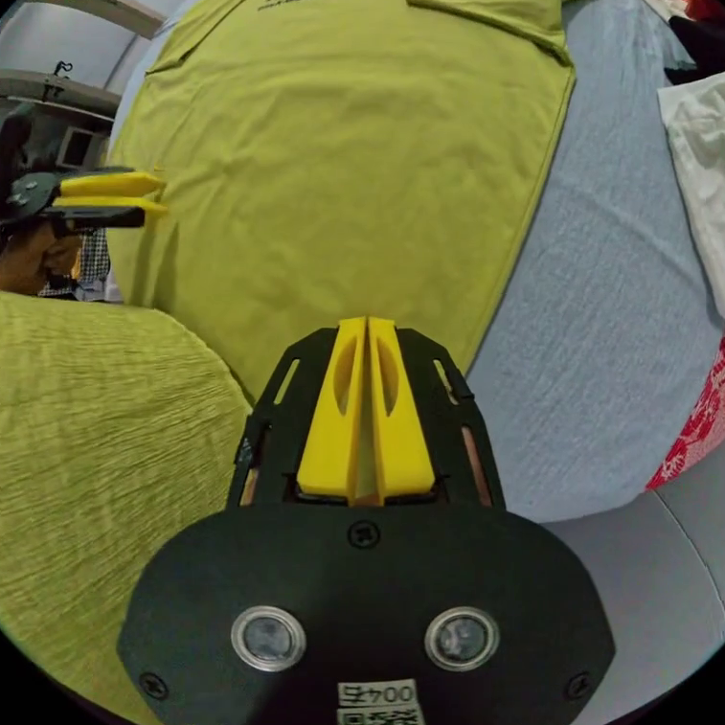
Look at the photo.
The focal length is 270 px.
How far does the camera sit from the surface at (x=253, y=330) in centimeters?
about 26.6 centimetres
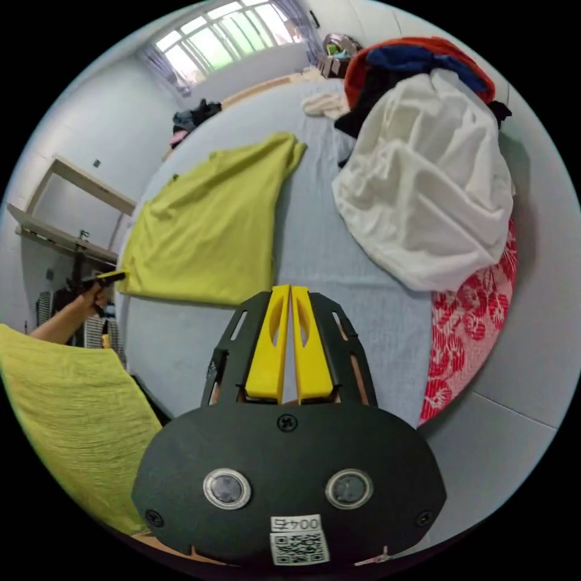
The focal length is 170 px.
How far does the camera sit from the surface at (x=433, y=346) in centimeters?
about 18.3 centimetres
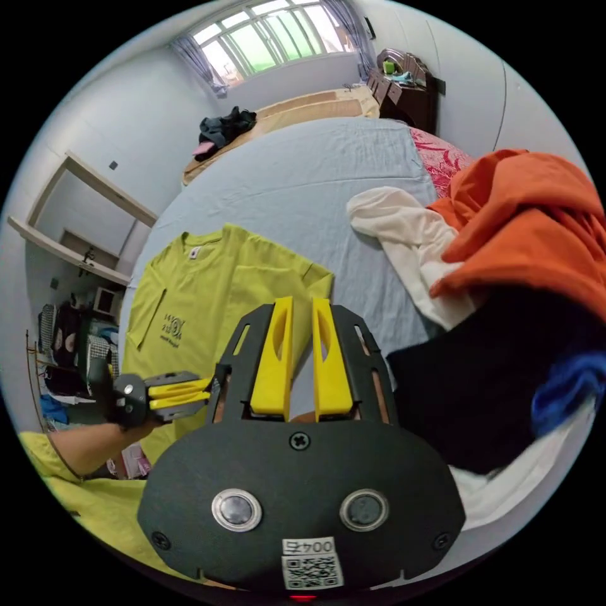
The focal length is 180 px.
How far does the camera sit from the surface at (x=189, y=190) in centimeters?
about 65.7 centimetres
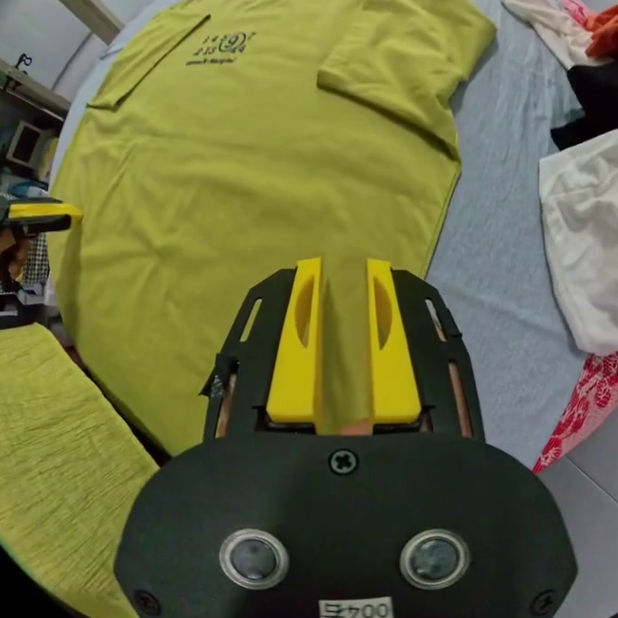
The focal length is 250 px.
How far does the camera sit from the surface at (x=447, y=293) in centimeters?
about 22.4 centimetres
